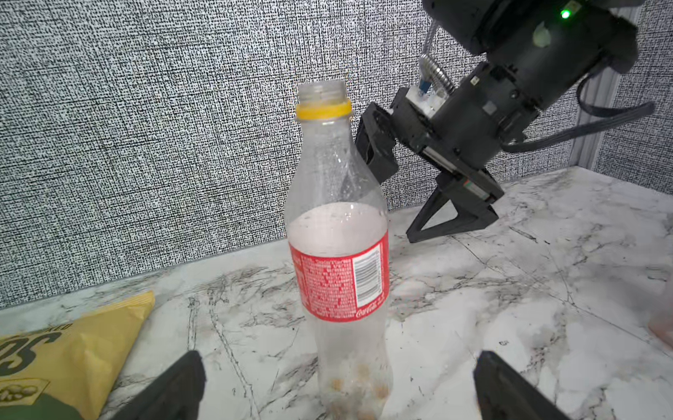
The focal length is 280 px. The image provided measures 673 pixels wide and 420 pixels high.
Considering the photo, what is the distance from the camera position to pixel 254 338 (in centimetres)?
30.7

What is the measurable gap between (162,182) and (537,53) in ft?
1.607

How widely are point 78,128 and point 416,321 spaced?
20.03 inches

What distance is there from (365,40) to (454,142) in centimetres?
31.2

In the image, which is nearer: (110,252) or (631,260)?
(631,260)

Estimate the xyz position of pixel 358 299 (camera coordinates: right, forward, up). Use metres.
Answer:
(0.012, 0.157, -0.046)

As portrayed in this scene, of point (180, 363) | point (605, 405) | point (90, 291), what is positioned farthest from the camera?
point (90, 291)

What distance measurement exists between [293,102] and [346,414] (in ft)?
1.309

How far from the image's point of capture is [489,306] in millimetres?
313

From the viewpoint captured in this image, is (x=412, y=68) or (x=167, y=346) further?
(x=412, y=68)

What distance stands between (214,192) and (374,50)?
13.45 inches

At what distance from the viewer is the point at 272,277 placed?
0.386 metres

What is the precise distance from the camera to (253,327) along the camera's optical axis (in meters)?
0.320

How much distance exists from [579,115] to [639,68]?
0.366 ft

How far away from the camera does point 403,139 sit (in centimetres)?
20.8

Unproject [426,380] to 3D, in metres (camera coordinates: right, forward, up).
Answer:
(0.079, 0.254, -0.141)

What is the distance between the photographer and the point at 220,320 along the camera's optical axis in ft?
1.092

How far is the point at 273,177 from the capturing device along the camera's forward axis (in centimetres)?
49.1

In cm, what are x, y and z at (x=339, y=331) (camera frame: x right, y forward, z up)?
(0.1, 16.5, -6.6)

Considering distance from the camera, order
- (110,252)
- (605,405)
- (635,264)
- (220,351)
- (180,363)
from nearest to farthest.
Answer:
(180,363), (605,405), (220,351), (635,264), (110,252)

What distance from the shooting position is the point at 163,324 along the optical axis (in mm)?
337

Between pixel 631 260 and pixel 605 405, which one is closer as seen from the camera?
pixel 605 405

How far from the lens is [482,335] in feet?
0.934
